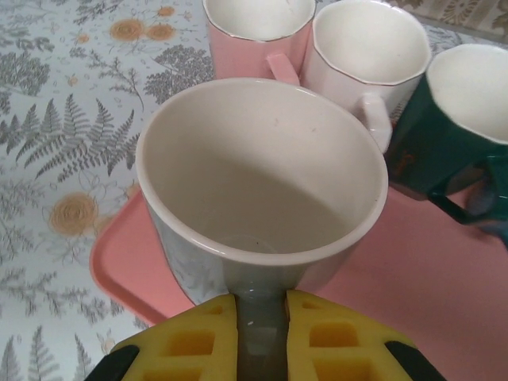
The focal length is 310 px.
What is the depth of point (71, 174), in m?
0.288
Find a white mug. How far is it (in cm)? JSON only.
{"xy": [369, 55], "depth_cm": 23.8}
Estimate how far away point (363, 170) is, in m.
0.110
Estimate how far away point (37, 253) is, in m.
0.256
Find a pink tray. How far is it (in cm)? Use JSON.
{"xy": [425, 274], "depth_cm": 25.5}
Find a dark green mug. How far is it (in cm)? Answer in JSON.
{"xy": [448, 143], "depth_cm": 19.6}
